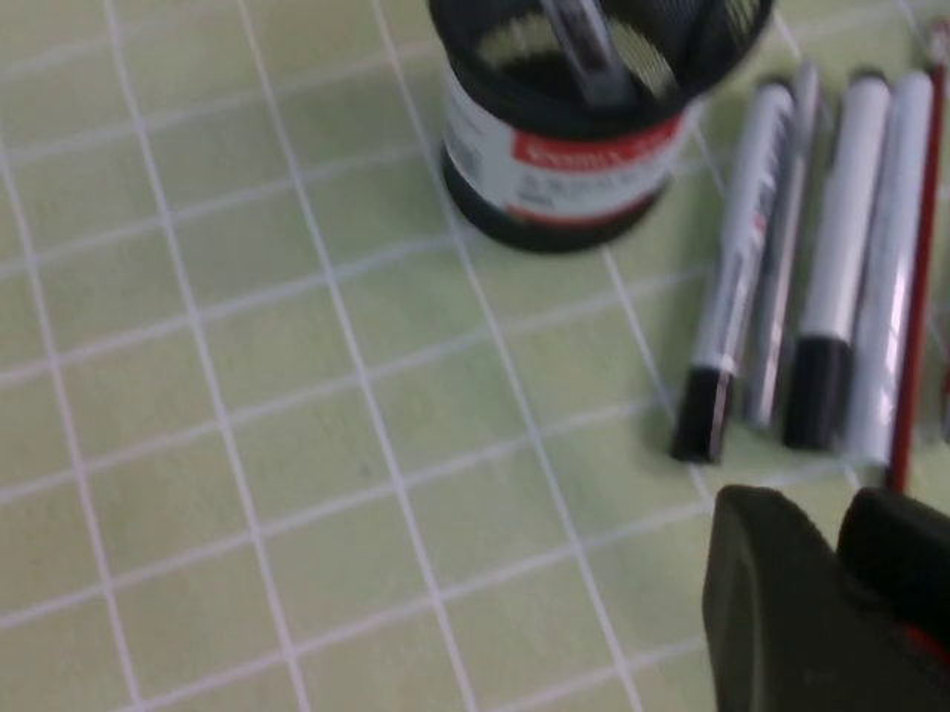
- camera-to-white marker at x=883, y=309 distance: 29 cm
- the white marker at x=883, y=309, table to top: 2 cm
